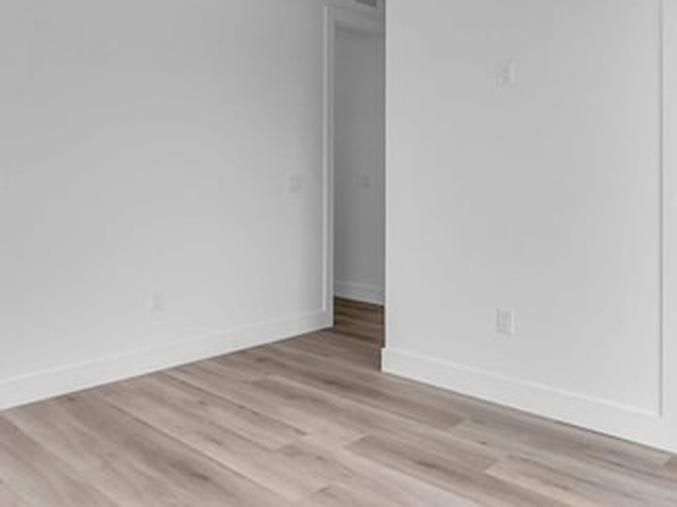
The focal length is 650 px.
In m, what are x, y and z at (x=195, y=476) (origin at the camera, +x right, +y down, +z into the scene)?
(-0.54, 0.83, 2.53)

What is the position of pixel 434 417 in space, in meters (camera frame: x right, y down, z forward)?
(0.45, 0.76, 3.15)

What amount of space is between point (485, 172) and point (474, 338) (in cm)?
86

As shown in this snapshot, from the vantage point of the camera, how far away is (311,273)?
4.74 metres

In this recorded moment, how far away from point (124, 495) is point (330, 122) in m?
3.08

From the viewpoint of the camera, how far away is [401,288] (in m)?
3.73

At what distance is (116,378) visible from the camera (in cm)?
361

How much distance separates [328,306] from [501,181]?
2025 mm

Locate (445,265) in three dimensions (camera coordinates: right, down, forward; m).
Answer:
(0.57, 0.05, 3.51)

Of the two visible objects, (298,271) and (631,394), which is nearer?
(631,394)

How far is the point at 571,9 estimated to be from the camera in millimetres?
2912

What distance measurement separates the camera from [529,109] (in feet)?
10.2

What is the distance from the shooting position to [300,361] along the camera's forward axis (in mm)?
4044

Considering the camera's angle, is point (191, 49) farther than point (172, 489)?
Yes

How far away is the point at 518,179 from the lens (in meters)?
3.18

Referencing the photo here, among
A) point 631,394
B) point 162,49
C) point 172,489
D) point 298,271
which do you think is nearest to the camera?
point 172,489

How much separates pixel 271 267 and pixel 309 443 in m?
1.79

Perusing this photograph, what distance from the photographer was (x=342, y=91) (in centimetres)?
585

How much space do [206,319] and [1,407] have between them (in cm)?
126

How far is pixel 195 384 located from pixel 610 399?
207cm

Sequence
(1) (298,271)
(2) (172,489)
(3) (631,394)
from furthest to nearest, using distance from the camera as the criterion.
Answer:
(1) (298,271) > (3) (631,394) > (2) (172,489)

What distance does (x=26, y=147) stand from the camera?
3159mm

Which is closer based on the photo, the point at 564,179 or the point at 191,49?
the point at 564,179
